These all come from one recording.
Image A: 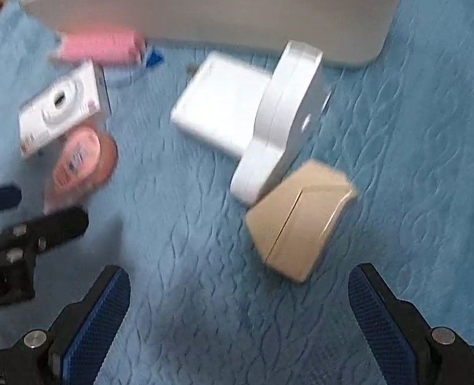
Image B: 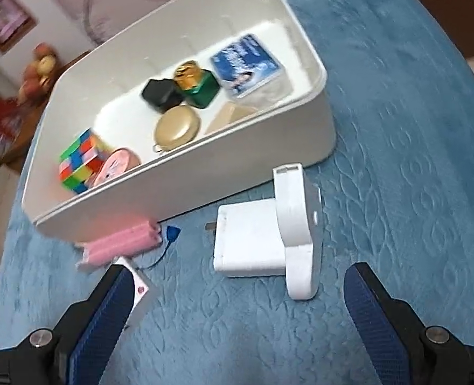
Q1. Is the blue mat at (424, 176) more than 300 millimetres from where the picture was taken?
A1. No.

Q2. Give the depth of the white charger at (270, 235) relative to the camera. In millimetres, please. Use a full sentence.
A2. The camera sees the white charger at (270, 235) at a depth of 224 millimetres.

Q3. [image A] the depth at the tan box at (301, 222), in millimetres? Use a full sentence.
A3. The camera is separated from the tan box at (301, 222) by 163 millimetres.

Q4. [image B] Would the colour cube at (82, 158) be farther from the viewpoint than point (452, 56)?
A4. Yes.

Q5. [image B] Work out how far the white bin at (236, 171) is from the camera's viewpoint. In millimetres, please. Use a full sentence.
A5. The white bin at (236, 171) lies at roughly 253 millimetres from the camera.

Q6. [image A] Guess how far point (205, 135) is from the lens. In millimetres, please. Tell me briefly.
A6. Point (205, 135) has a depth from the camera of 185 millimetres.

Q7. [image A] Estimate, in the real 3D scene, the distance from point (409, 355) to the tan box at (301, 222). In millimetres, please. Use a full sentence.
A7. In the real scene, point (409, 355) and the tan box at (301, 222) are separated by 100 millimetres, point to point.

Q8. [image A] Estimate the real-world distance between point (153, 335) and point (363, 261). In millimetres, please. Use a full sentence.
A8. Point (363, 261) lies at a distance from point (153, 335) of about 135 millimetres.

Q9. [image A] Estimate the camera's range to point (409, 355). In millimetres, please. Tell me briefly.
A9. Point (409, 355) appears at a camera distance of 67 millimetres.

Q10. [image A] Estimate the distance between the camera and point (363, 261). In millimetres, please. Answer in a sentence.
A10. The distance from the camera to point (363, 261) comes out to 175 millimetres.

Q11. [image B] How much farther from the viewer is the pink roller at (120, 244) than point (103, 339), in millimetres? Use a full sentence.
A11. The front-to-back separation from point (103, 339) back to the pink roller at (120, 244) is 212 millimetres.

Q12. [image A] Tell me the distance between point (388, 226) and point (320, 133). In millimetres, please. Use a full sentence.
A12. Point (320, 133) lies at a distance from point (388, 226) of about 70 millimetres.

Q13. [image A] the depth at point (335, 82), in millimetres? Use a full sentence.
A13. By my estimate, point (335, 82) is 202 millimetres from the camera.

